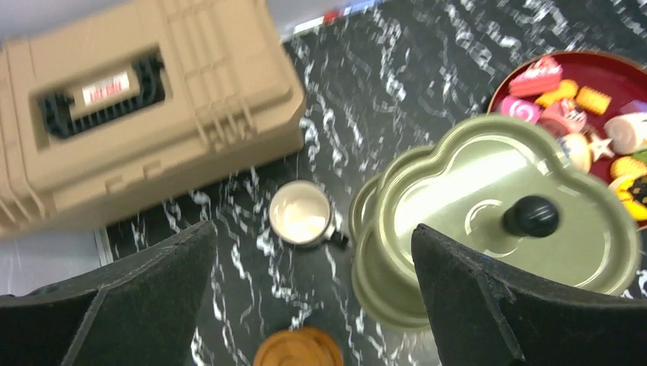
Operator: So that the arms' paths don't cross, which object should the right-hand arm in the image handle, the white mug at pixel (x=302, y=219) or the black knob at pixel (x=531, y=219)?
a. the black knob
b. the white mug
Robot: a. the black knob
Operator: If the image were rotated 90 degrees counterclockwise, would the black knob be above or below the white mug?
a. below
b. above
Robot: b. above
